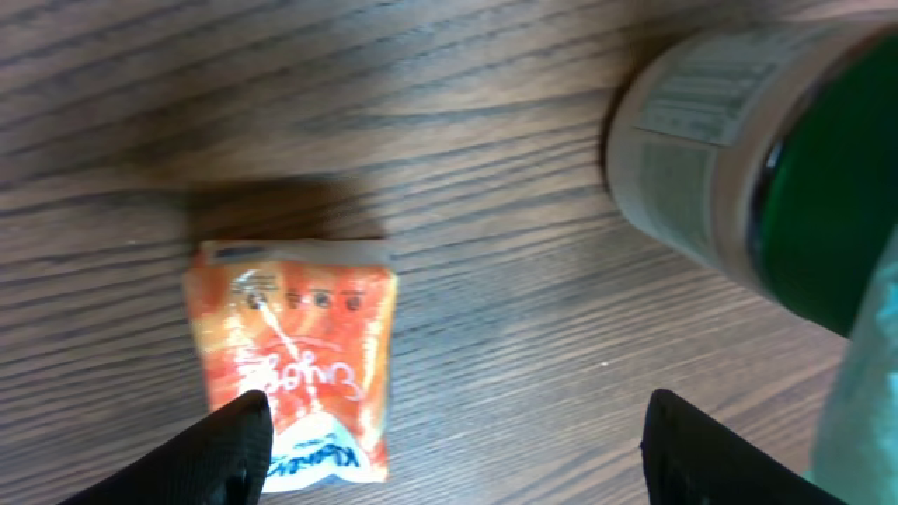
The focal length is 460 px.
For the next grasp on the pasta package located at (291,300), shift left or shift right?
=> left
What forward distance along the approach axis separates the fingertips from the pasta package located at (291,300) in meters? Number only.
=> 0.025
